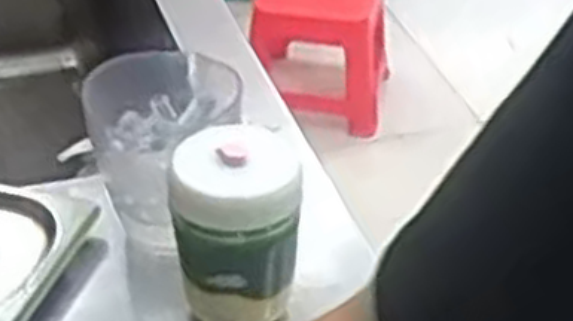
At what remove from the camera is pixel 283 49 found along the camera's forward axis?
2.374m

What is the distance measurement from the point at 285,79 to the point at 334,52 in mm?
151

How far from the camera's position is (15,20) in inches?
57.31

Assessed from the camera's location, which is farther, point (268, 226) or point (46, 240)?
point (46, 240)

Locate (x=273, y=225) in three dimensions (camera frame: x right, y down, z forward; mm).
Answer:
(-8, 37, 657)

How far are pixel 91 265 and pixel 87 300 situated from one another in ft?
0.117

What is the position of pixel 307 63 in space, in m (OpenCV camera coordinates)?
(0.045, -0.211, 2.462)

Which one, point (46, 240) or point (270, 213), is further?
point (46, 240)

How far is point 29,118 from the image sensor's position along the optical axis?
152.9cm

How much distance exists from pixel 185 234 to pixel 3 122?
35.80 inches

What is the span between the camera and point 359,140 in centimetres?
232.2

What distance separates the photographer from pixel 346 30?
2.292 m

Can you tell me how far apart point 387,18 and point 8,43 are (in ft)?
3.415

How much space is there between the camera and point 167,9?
146.3 cm

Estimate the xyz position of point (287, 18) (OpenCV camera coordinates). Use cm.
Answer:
(0.3, -27.0, 216.7)

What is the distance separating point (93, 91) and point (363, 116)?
5.332 ft

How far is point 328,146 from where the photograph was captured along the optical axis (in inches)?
90.29

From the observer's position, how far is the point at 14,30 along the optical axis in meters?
1.466

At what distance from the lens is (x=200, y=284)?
69.4 cm
